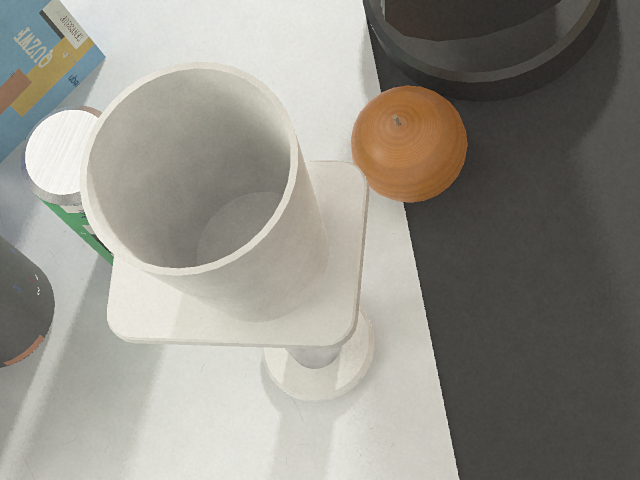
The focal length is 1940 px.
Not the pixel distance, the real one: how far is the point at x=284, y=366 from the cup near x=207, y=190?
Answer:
18.6 cm.
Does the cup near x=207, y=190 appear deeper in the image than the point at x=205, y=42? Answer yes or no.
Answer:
No.
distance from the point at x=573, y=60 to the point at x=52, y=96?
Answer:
29.8 cm.
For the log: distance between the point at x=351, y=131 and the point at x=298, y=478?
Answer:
19.6 cm.
